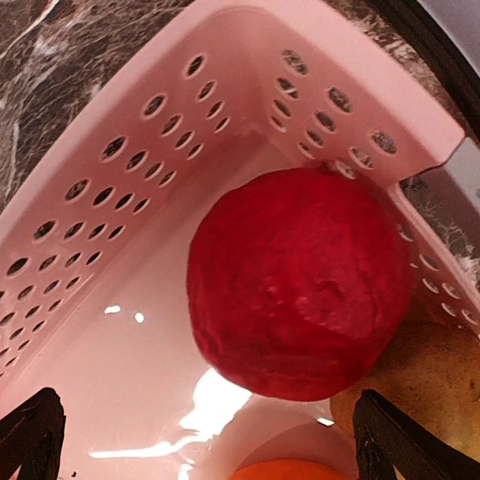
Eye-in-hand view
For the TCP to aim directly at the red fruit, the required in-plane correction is 0.02 m to the right and 0.05 m up.
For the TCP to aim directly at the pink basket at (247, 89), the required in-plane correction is 0.01 m to the right and 0.09 m up.
